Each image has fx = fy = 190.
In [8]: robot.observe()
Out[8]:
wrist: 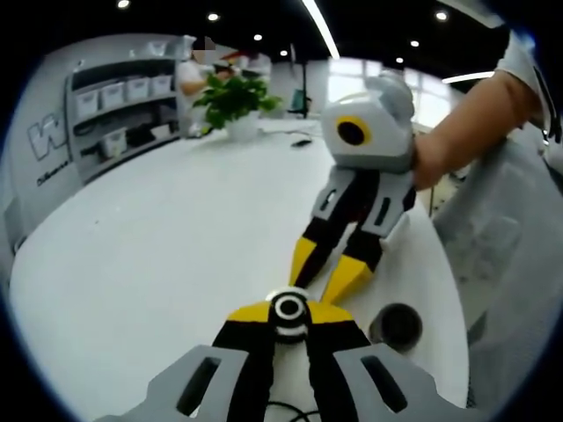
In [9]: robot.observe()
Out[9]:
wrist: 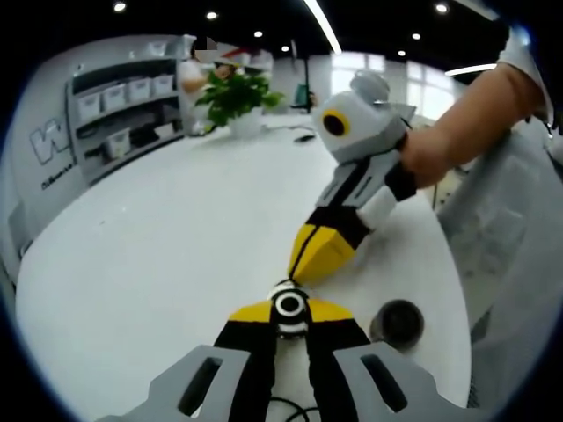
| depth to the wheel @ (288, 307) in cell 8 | 11.9 centimeters |
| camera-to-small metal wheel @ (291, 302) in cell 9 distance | 12.4 centimeters |
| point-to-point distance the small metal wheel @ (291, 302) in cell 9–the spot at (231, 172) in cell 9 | 32.8 centimeters |
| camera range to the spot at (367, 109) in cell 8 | 10.8 centimeters |
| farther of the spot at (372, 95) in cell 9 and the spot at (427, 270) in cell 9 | The spot at (427, 270) in cell 9 |
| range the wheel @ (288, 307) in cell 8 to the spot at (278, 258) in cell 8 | 7.0 centimeters |
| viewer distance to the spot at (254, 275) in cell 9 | 16.5 centimeters |
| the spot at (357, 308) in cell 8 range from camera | 13.3 centimeters |
